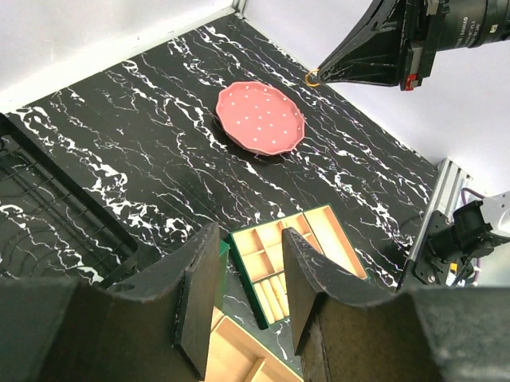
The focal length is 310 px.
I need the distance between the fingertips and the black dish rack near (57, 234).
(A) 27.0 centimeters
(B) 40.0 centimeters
B
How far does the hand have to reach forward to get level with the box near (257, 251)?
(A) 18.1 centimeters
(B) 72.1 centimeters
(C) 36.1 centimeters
A
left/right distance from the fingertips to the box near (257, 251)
right 0.3 centimeters
